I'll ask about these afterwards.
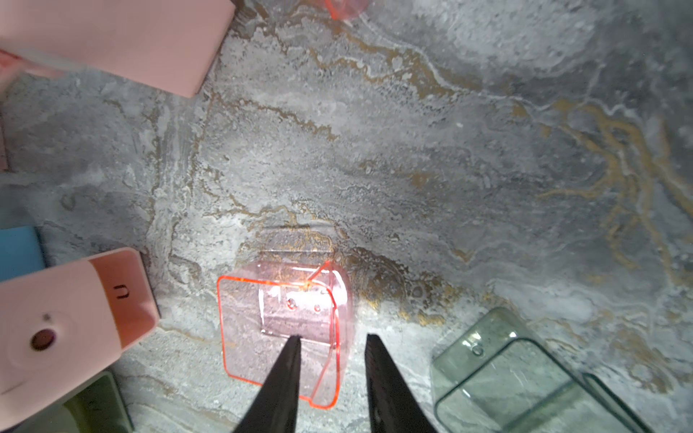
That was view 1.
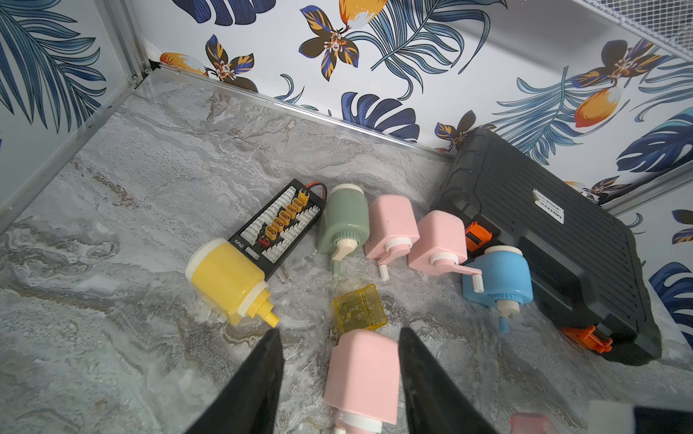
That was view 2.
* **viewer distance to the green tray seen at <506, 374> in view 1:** 118 mm
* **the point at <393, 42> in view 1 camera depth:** 110 mm
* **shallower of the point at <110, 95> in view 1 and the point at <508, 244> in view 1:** the point at <508, 244> in view 1
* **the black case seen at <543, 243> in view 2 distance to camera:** 390 mm
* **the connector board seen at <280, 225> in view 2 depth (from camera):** 330 mm
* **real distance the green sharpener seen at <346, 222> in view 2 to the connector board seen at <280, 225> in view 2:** 97 mm
